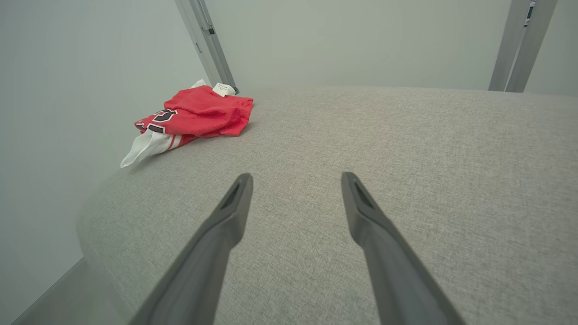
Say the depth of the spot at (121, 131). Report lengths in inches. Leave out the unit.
27
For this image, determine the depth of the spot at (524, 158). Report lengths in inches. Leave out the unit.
8
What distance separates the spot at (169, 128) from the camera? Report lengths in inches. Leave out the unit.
15
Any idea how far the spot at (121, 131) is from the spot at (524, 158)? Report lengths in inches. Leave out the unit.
36
